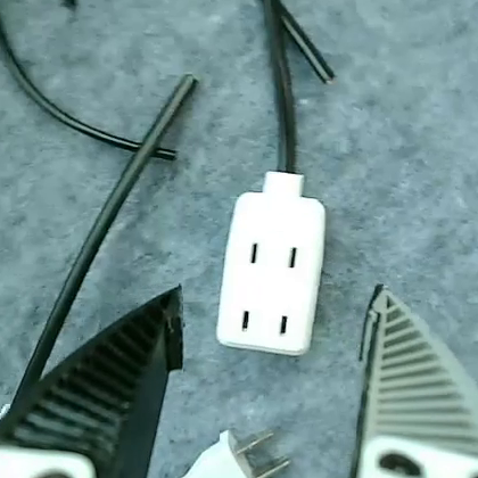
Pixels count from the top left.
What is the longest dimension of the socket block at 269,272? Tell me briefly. Estimated 2.2 in.
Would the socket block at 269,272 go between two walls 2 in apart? Yes.
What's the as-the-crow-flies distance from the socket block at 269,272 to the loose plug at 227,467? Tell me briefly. The distance is about 2.9 in.
